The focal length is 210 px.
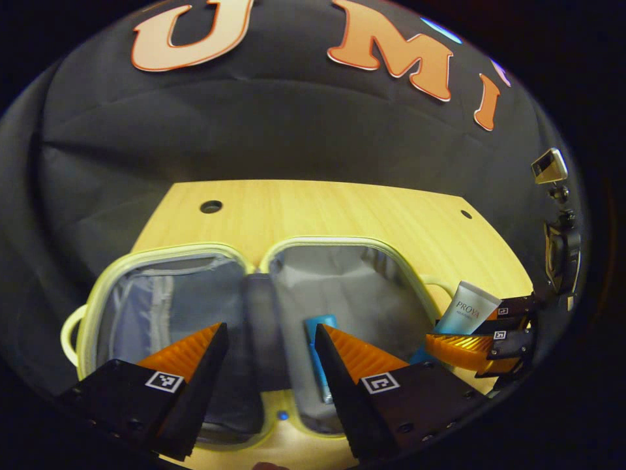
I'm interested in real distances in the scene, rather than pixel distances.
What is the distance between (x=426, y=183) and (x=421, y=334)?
64.1 cm

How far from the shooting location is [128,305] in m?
0.195

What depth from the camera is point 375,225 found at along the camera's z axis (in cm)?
49.9

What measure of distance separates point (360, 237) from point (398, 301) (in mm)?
133

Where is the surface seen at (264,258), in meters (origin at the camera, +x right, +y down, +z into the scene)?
(-0.065, 0.037, 0.275)

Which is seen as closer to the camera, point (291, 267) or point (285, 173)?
point (291, 267)

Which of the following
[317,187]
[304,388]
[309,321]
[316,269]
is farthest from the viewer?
[317,187]

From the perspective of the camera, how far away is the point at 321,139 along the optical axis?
48.7cm

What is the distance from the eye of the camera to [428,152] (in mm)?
562

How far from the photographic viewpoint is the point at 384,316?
0.287 m

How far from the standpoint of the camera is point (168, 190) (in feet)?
1.722

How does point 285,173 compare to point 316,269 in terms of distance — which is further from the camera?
point 285,173

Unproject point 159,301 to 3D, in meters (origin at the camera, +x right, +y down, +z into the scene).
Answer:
(-0.209, 0.108, 0.219)

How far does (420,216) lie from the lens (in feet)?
1.874

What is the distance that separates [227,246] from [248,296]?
9.6 centimetres

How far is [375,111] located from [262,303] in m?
0.541

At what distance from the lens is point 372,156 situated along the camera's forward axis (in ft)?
1.833

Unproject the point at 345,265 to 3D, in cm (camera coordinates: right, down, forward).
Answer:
(5.6, 5.8, 35.0)

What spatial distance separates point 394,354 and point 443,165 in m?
0.709

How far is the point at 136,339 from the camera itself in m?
0.166

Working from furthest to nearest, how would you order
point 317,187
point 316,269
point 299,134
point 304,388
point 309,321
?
point 317,187, point 299,134, point 316,269, point 309,321, point 304,388

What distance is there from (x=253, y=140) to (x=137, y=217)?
483 millimetres

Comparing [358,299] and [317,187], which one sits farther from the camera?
[317,187]
